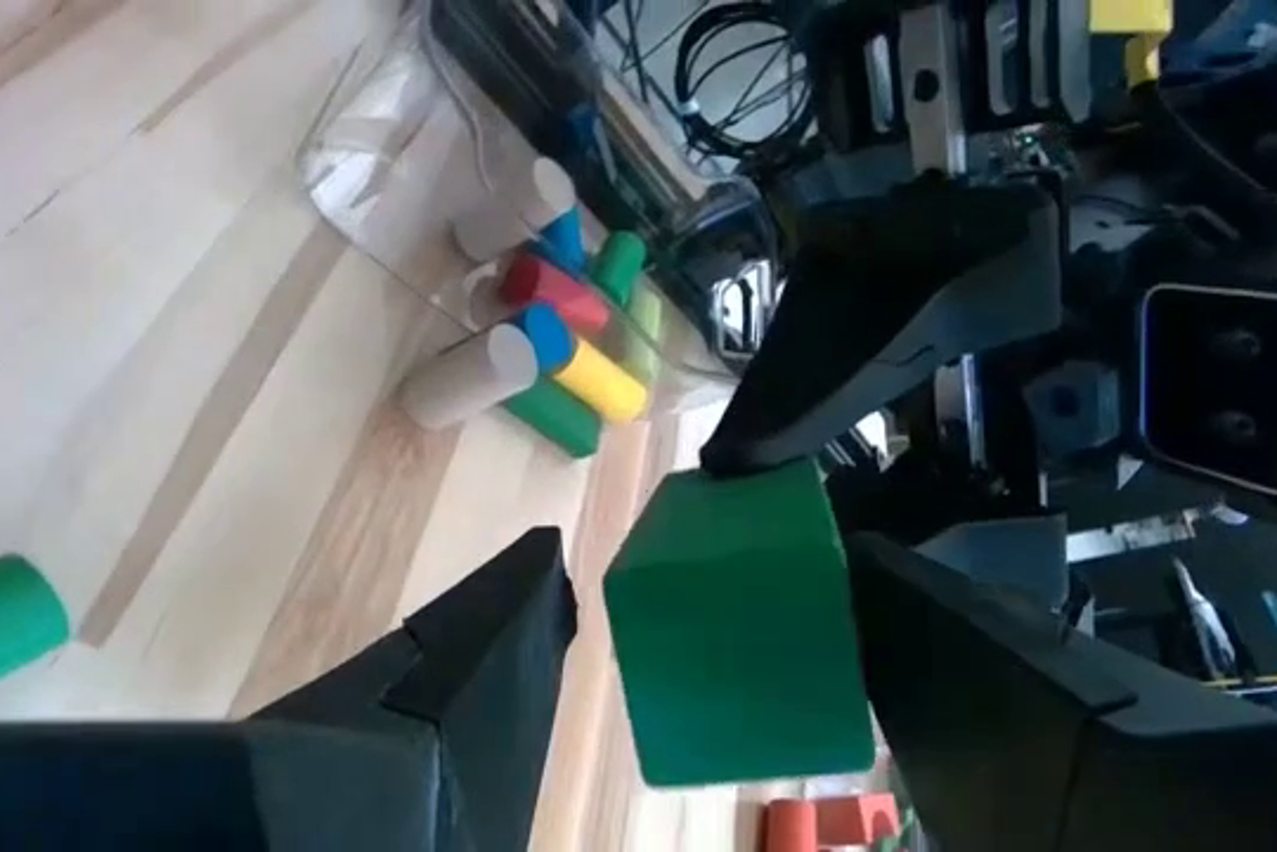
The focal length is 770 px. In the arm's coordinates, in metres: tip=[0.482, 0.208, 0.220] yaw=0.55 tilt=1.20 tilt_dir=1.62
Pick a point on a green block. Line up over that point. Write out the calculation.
Green block: at (727, 583)
Going straight down, the gripper lands at: (713, 563)
Gap right in the picture: about -0.007 m
Gap up in the picture: about -0.007 m
Picture right, in the arm's axes = (cos(yaw), sin(yaw)) = (cos(0.55), sin(0.55)) = (0.853, 0.523)
Picture up, in the arm's axes = (-sin(yaw), cos(yaw)) = (-0.523, 0.853)
Move = gap right * picture right + gap up * picture up = -0.007 * (0.853, 0.523) + (-0.007) * (-0.523, 0.853) = (-0.002, -0.010) m
Goal = tip + move = (0.482, 0.208) + (-0.002, -0.010) = (0.480, 0.198) m
Length of the move = sqrt((-0.002)^2 + (-0.010)^2) = 0.010 m
Lined up already (within 0.02 m)? 0.010 < 0.02, so yes
